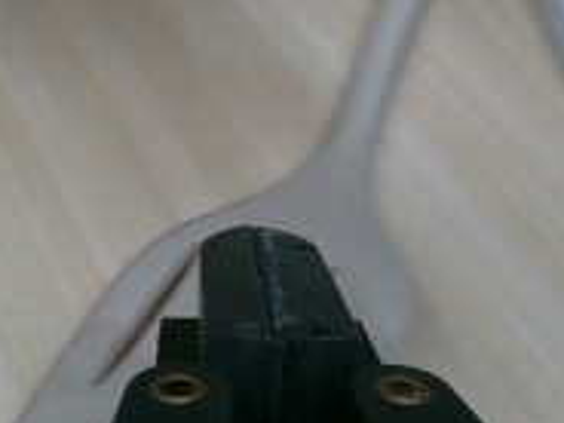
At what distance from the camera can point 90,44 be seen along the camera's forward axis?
0.686ft

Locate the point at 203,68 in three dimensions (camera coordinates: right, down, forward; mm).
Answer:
(-25, -44, 208)

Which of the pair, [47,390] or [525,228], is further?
[525,228]

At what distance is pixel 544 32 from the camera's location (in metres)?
0.220

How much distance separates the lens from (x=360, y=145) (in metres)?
0.200

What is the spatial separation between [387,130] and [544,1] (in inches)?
2.72

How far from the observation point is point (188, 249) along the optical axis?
0.184m

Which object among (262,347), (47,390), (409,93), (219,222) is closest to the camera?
(262,347)

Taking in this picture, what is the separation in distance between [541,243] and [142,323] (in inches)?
4.34

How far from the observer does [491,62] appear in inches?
8.44

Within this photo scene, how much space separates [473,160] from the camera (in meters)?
0.200

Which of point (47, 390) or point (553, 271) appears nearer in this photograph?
point (47, 390)

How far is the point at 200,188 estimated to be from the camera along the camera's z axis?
191 millimetres

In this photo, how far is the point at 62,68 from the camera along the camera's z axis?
0.672 feet

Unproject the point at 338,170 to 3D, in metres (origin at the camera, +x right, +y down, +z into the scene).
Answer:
(0.016, -0.012, 0.196)

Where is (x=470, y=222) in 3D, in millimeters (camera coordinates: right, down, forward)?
(51, 3, 193)

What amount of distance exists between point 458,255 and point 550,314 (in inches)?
1.07

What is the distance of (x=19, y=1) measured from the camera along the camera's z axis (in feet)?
0.703

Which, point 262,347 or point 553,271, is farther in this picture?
point 553,271

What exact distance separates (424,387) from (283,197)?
0.395ft

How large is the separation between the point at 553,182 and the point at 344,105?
2.45 inches

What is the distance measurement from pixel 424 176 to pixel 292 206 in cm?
3.9

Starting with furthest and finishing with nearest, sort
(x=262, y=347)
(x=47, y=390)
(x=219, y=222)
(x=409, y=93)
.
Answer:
(x=409, y=93), (x=219, y=222), (x=47, y=390), (x=262, y=347)
